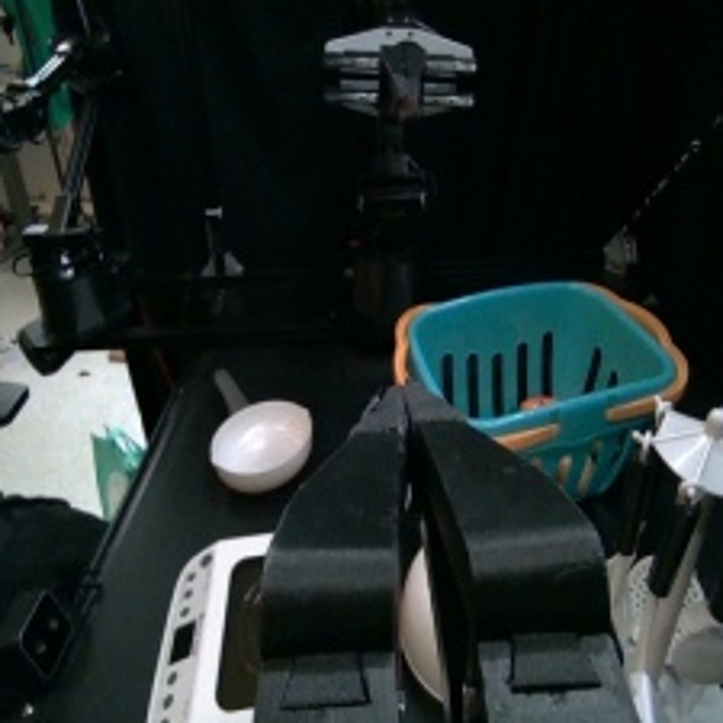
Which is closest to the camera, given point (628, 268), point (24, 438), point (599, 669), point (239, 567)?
point (599, 669)

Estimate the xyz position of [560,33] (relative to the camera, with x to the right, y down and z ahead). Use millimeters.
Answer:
(313, -387, 770)

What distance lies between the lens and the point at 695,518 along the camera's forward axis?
26.5 cm

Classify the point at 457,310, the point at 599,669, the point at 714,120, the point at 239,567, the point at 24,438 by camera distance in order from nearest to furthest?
the point at 599,669 < the point at 239,567 < the point at 457,310 < the point at 714,120 < the point at 24,438

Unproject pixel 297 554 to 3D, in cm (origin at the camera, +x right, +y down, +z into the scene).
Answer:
(-0.9, 2.1, 7.5)

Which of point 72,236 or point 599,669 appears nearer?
point 599,669

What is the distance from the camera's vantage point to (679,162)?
0.749m

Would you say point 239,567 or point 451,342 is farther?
point 451,342

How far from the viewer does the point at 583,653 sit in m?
0.070

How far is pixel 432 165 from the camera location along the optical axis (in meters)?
0.849

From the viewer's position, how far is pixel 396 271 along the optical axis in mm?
694

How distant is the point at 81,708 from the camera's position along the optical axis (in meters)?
0.398

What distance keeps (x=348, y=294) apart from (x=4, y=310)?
2420 mm

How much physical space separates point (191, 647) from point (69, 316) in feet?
1.678

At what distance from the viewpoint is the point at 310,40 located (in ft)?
2.585

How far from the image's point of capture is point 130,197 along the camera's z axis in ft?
2.900

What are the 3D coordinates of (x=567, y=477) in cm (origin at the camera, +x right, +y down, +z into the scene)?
(19.7, 8.3, 47.7)

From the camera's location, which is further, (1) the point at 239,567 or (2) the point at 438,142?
(2) the point at 438,142

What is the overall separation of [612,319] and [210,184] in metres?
0.643

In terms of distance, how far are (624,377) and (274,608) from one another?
51.9 cm

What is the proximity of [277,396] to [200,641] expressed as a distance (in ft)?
0.969

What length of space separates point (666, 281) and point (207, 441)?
72.0 cm

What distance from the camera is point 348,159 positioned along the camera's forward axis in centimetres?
84.6
